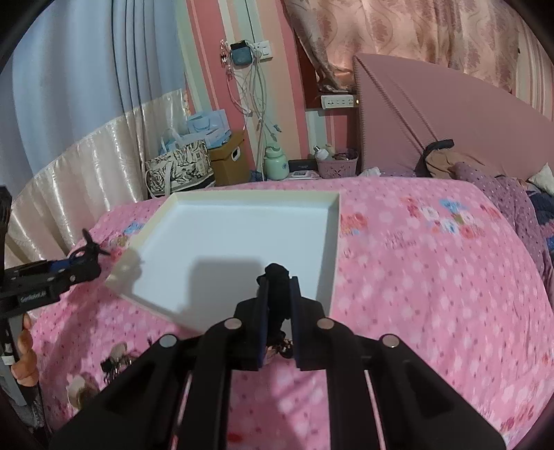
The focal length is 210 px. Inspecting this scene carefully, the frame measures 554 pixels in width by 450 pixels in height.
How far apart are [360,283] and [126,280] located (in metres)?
0.36

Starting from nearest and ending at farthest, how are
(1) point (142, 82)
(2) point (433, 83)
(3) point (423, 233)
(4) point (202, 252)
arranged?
(3) point (423, 233)
(4) point (202, 252)
(1) point (142, 82)
(2) point (433, 83)

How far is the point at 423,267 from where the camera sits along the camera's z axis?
220 mm

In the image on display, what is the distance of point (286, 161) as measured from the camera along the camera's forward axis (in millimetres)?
999

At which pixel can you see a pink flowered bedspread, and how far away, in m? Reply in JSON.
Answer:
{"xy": [416, 277], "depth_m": 0.215}

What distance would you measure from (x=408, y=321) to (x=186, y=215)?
40.3cm

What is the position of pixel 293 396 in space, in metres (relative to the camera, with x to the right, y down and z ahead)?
(0.015, 0.160, 0.154)

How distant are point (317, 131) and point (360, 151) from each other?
229 mm

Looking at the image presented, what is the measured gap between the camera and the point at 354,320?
202 millimetres

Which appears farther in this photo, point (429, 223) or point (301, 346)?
point (429, 223)

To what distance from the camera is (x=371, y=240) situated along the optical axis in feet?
0.90

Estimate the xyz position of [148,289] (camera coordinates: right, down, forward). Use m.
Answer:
(-0.196, 0.095, 0.272)

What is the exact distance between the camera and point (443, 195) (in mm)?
312

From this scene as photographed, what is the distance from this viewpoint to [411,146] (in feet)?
2.48

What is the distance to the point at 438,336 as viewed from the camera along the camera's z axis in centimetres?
15.7

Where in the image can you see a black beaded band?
[276, 272]

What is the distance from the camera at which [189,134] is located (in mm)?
890

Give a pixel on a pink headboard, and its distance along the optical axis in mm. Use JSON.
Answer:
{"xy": [433, 114], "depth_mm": 655}

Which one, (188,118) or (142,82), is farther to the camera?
(188,118)

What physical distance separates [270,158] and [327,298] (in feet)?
2.82

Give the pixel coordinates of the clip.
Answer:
(91, 246)
